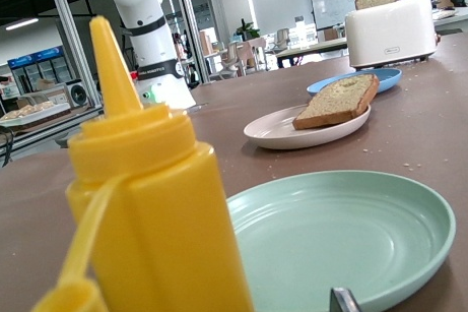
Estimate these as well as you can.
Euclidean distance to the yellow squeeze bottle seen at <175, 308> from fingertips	6.0 centimetres
